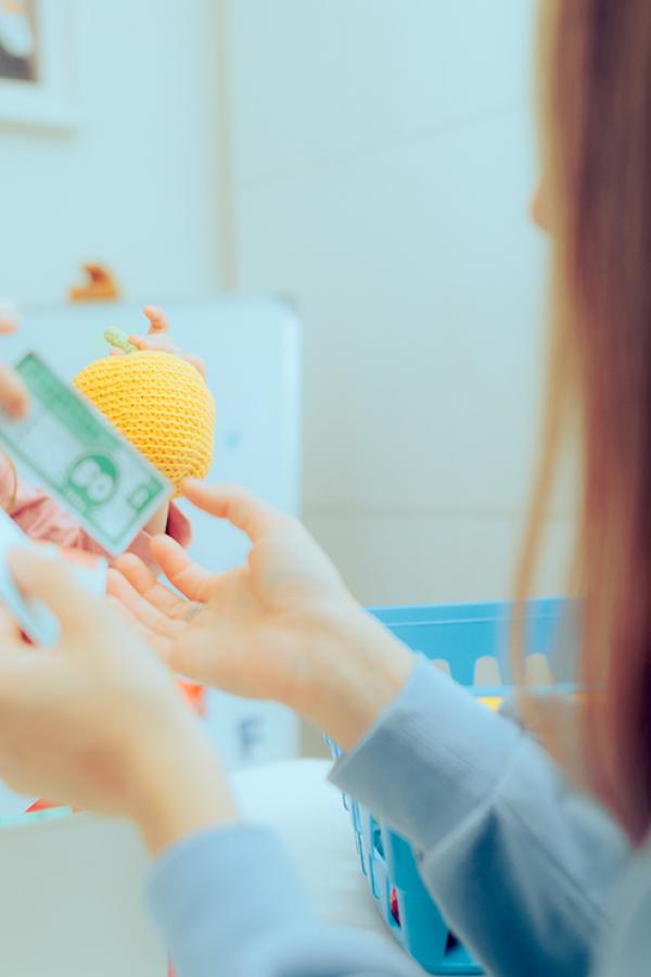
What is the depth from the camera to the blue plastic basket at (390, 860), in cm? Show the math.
Opposite edges: (498, 601), (434, 976)
Physical size across the line of sight: about 19.9 cm
Size in pixels = sqrt((498 - 434)^2 + (976 - 601)^2) = 380 px
Focal length: about 1130 px
Distance from the camera = focal length * physical size / size in pixels = 1130 * 19.9 / 380 = 59.2 cm
